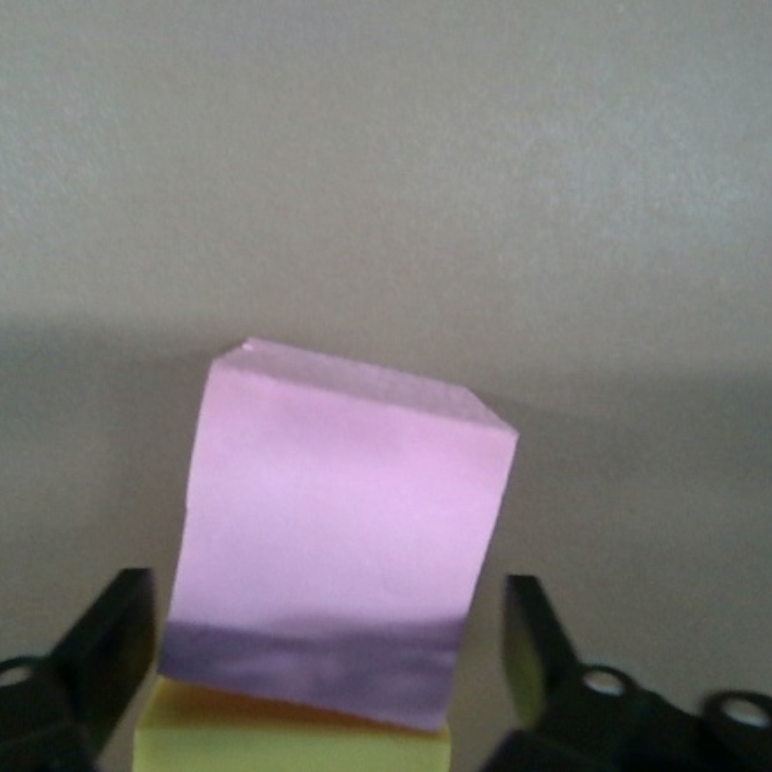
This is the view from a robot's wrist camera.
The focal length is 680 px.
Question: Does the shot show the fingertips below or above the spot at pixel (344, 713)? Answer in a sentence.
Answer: In the shot, the fingertips are above the spot at pixel (344, 713).

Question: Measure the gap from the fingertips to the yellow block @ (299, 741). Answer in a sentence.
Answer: The gap from the gripper tips to the yellow block @ (299, 741) is around 35 millimeters.

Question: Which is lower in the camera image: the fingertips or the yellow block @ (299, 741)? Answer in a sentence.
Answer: The yellow block @ (299, 741) is lower in the camera image.

